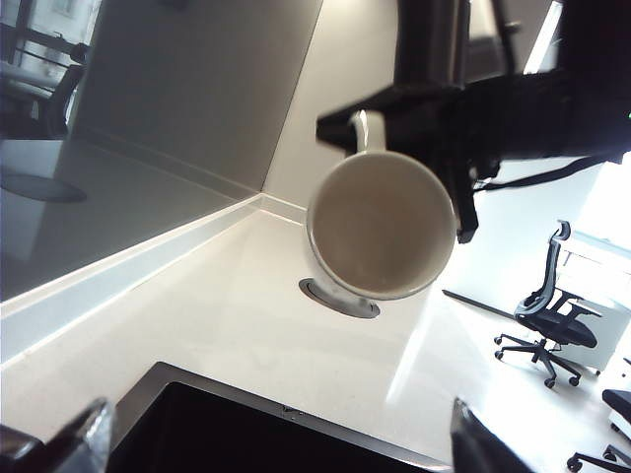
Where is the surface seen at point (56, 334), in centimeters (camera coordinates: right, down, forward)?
(-27.3, 9.9, 46.0)

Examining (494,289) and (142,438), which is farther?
(494,289)

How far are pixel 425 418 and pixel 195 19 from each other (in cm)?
56.9

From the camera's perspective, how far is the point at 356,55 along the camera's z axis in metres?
1.260

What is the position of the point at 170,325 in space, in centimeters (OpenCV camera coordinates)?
(-19.0, 10.9, 55.4)

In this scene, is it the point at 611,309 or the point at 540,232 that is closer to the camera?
the point at 611,309

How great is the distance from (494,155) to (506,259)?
3.775 meters

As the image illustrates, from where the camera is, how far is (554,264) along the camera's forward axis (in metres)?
3.143

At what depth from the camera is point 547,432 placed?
2.344 meters

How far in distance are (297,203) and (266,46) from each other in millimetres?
546

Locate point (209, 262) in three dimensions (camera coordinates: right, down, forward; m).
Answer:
(-0.207, 0.045, 0.810)

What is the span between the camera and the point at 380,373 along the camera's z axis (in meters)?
0.616

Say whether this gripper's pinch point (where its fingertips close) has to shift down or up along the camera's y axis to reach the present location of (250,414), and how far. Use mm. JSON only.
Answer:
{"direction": "down", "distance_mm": 134}

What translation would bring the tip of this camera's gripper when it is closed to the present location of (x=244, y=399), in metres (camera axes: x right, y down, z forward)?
(-0.070, 0.122, 0.348)

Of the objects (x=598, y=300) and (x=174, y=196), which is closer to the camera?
(x=174, y=196)

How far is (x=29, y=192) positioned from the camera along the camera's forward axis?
378 mm

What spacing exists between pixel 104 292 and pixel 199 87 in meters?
0.313

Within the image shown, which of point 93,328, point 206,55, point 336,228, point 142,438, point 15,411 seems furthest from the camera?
point 206,55

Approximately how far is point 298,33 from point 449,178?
3.064 feet

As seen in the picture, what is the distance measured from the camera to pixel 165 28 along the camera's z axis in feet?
1.633

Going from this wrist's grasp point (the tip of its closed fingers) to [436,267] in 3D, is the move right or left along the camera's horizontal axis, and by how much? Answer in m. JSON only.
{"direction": "right", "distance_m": 0.075}

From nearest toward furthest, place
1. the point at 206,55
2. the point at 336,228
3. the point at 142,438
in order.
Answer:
the point at 336,228 → the point at 142,438 → the point at 206,55

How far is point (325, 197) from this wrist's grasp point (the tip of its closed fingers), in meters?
0.186

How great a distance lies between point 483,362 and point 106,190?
660 mm

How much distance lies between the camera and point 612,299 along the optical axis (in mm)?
3448

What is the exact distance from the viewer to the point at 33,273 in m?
0.418

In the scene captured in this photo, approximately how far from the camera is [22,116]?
339 millimetres
